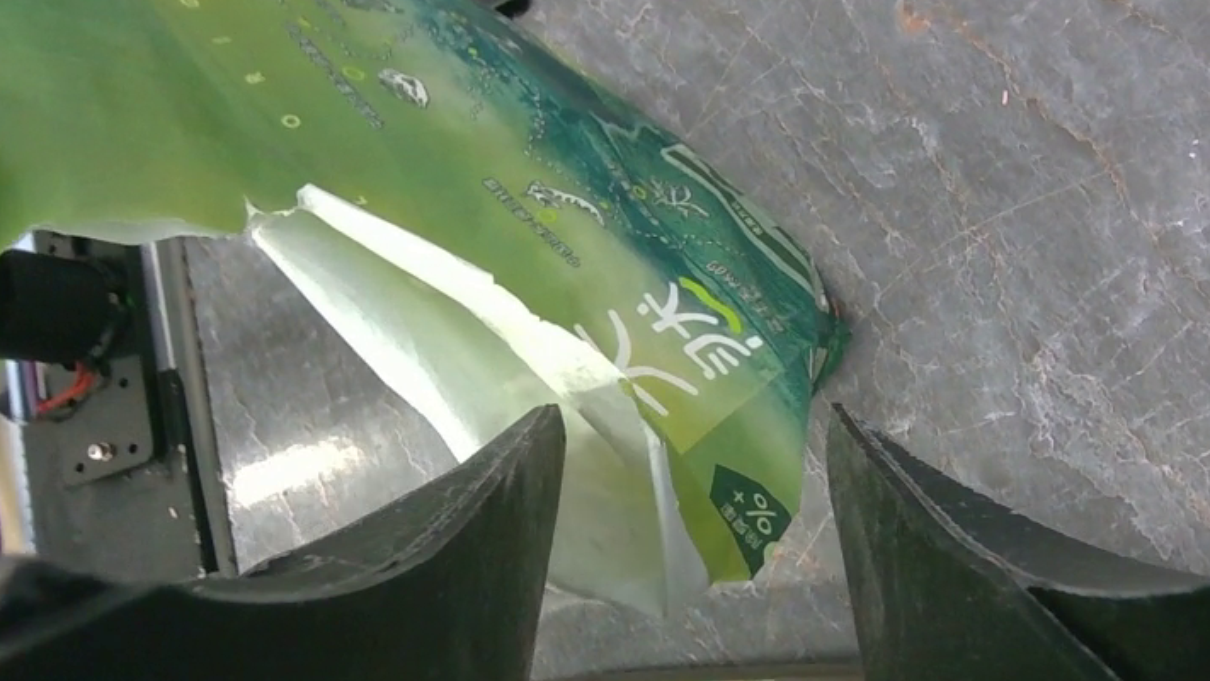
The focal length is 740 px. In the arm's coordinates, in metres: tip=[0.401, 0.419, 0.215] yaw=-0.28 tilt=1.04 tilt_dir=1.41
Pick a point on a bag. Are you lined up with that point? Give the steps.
Bag: at (448, 228)
Spot straight below the gripper: (713, 425)
Error right in the image ~ -0.048 m
Error up in the image ~ 0.041 m
Image right, in the arm's axes = (cos(yaw), sin(yaw)) = (cos(-0.28), sin(-0.28)) = (0.961, -0.276)
Image up, in the arm's axes = (-sin(yaw), cos(yaw)) = (0.276, 0.961)
Move = error right * image right + error up * image up = -0.048 * (0.961, -0.276) + 0.041 * (0.276, 0.961) = (-0.035, 0.053) m
New position = tip + move = (0.401, 0.419) + (-0.035, 0.053) = (0.366, 0.472) m
Length of the move = sqrt((-0.035)**2 + 0.053**2) = 0.064 m
Lined up (within 0.02 m)? 0.064 >= 0.02, so no
